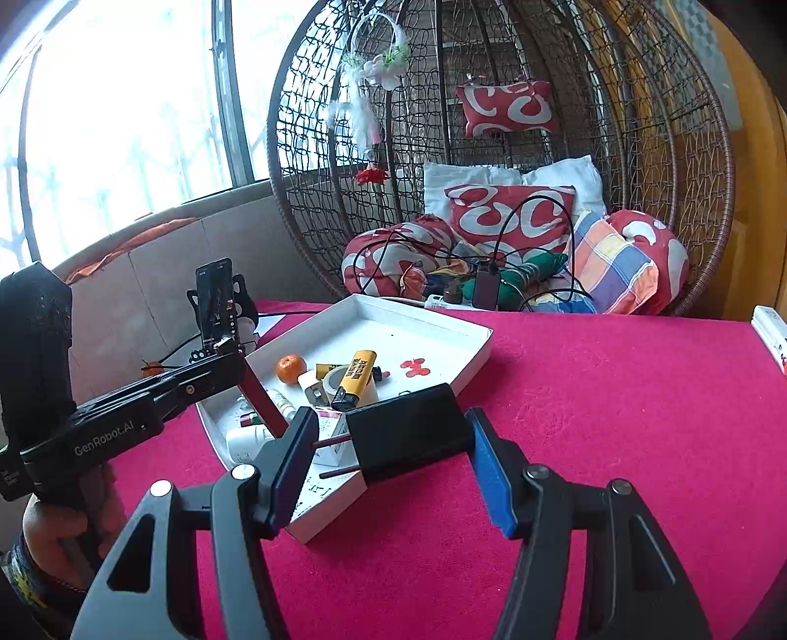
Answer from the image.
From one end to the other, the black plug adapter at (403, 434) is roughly 1.6 inches.
